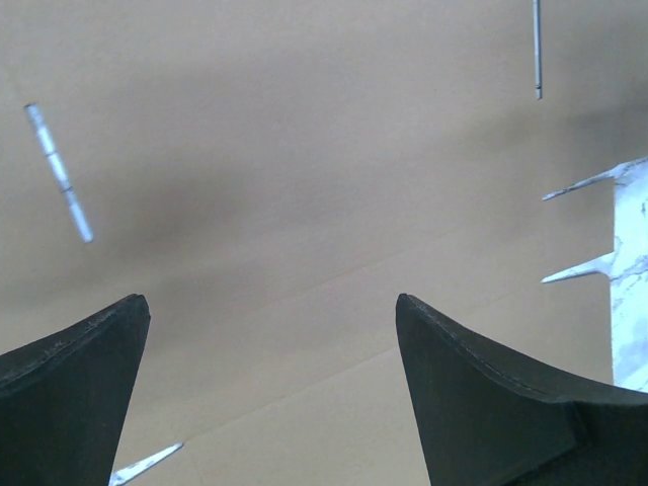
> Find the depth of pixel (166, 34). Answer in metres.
About 0.176 metres
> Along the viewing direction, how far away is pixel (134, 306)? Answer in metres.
About 0.132 metres
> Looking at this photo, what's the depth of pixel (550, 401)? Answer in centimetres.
About 6.5 centimetres
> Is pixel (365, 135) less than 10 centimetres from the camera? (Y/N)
N
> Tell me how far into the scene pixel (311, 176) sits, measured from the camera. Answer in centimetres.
About 21.7 centimetres
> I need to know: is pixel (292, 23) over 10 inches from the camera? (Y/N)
N
